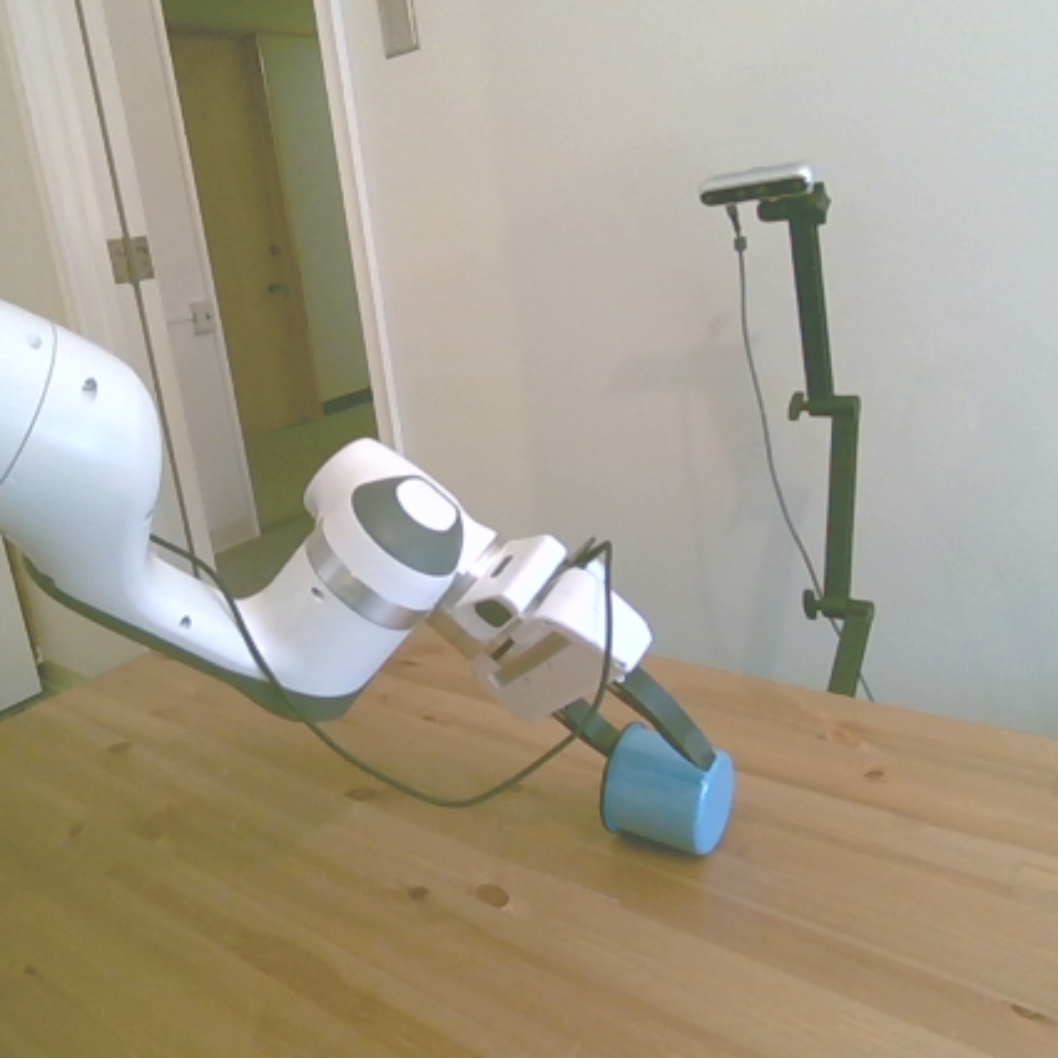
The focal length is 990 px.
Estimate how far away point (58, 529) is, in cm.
50.7
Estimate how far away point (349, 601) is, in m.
0.63
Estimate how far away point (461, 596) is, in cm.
70.7
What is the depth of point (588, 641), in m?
0.65
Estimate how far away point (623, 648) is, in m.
0.65
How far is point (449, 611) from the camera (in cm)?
71.2
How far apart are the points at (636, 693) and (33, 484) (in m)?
0.42
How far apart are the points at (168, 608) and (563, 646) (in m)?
0.27
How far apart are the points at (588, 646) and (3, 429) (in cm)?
39.0
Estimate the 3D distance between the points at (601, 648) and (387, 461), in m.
0.20
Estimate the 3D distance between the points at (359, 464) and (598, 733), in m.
0.28
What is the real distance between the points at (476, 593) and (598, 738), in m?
0.17
